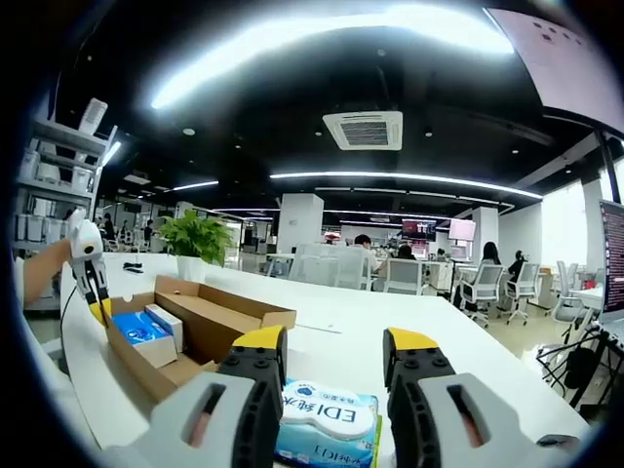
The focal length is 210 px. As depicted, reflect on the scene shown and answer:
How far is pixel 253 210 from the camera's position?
16.442ft

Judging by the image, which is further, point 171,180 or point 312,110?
point 171,180

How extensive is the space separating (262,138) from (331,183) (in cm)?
218.5

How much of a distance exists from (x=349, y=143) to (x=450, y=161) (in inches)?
72.24

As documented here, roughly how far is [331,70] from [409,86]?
0.854m

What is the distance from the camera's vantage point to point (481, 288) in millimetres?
2258

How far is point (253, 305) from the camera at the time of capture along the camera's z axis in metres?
0.435

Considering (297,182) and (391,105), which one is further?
(297,182)

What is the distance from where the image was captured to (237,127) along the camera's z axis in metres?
2.616

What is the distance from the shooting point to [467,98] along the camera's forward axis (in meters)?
1.529

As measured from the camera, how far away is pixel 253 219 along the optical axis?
5150mm

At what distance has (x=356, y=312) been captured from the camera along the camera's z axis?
712 mm

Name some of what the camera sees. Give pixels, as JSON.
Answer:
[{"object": "pale blue-and-white pack", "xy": [327, 424]}]

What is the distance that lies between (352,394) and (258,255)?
5258mm

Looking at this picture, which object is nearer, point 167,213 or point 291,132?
point 291,132

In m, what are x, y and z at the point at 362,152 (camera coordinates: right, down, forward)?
(0.566, -1.432, 3.219)

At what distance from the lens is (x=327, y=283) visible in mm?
1226

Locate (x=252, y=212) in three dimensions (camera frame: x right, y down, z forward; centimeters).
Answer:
(-198.9, -67.0, 506.9)
